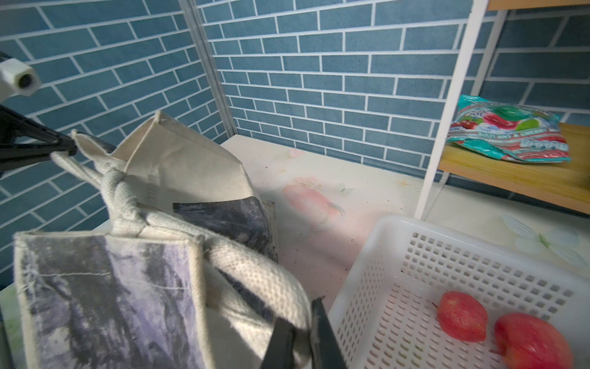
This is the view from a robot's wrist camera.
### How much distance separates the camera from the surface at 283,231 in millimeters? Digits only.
465

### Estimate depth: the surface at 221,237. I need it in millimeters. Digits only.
99

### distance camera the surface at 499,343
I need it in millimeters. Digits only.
256

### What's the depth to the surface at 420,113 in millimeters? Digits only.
472

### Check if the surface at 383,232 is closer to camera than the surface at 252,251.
Nope

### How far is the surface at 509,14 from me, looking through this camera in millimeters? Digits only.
327

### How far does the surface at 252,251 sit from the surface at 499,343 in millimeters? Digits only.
348

